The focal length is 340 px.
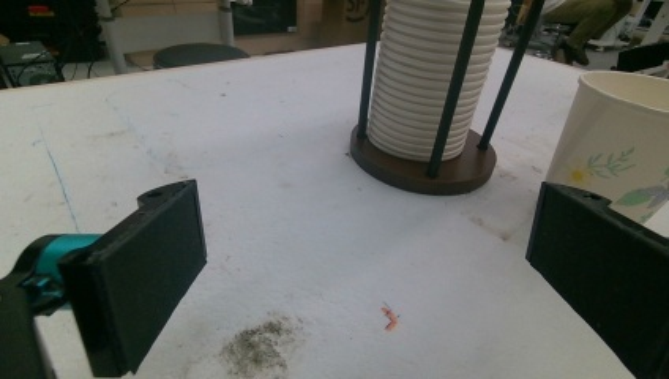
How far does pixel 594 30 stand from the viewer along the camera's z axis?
242.8 cm

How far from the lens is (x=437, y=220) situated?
0.666ft

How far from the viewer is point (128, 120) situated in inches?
10.78

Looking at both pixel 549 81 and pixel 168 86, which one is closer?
pixel 168 86

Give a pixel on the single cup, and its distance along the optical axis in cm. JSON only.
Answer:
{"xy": [612, 142], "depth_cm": 16.5}

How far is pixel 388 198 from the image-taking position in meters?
0.217

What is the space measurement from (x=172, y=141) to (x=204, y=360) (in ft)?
0.582

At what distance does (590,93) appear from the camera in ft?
0.558

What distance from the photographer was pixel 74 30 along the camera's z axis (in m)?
1.903

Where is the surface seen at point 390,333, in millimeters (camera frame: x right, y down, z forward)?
(23, 59, 141)

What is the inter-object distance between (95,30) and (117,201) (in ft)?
7.649

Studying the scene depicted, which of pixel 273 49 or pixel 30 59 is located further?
pixel 273 49

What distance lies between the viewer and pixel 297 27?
8.691 feet

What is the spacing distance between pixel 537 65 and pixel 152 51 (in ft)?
5.463

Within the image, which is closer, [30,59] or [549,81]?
[549,81]

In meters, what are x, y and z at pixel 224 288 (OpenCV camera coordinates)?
(-0.049, 0.044, 0.152)

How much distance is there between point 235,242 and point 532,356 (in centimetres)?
14.2

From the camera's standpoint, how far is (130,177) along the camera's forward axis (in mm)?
213
